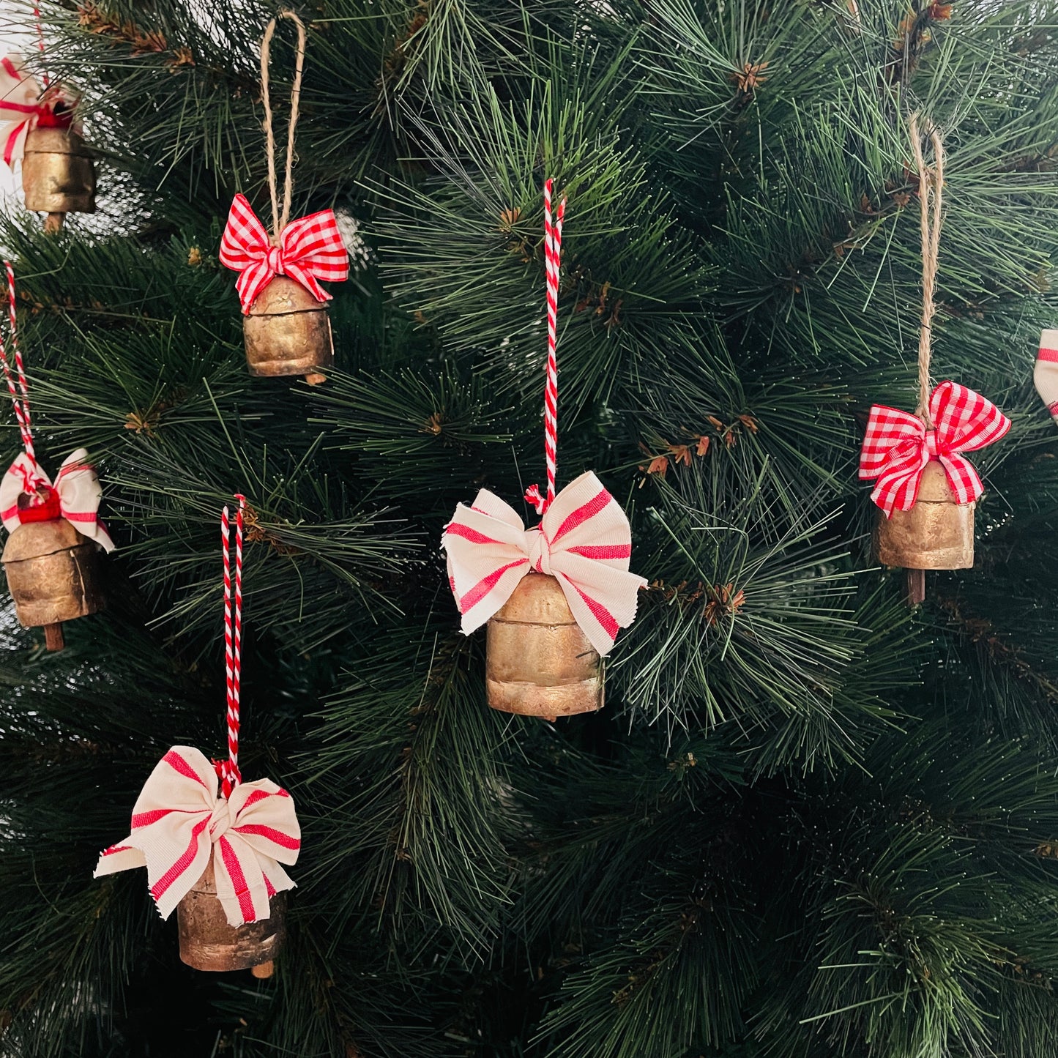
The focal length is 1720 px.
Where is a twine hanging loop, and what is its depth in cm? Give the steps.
Location: (929, 251)
Edge pixels: (927, 428), (929, 121)
Size in pixels = sqrt((929 - 927)**2 + (428 - 121)**2) = 307 px
Actual size ~ 12.0 cm
Depth = focal length * actual size / size in pixels = 1720 * 12.0 / 307 = 67.2 cm
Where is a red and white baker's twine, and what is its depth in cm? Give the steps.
Location: (551, 351)
Edge pixels: (542, 512), (551, 182)
Size in pixels = sqrt((551 - 542)**2 + (512 - 182)**2) = 330 px
Actual size ~ 12.3 cm
Depth = focal length * actual size / size in pixels = 1720 * 12.3 / 330 = 64.1 cm
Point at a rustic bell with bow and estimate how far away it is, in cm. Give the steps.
Location: (543, 570)
Edge pixels: (543, 717), (547, 184)
Size in pixels = sqrt((547 - 543)**2 + (717 - 184)**2) = 533 px
Actual size ~ 20.6 cm
Depth = focal length * actual size / size in pixels = 1720 * 20.6 / 533 = 66.5 cm
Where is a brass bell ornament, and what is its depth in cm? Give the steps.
Location: (285, 258)
Edge pixels: (276, 17), (289, 373)
Size in pixels = sqrt((289 - 276)**2 + (373 - 17)**2) = 356 px
Actual size ~ 15.4 cm
Depth = focal length * actual size / size in pixels = 1720 * 15.4 / 356 = 74.4 cm
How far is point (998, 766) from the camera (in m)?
0.783
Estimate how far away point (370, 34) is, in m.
0.745
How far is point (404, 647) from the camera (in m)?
0.762
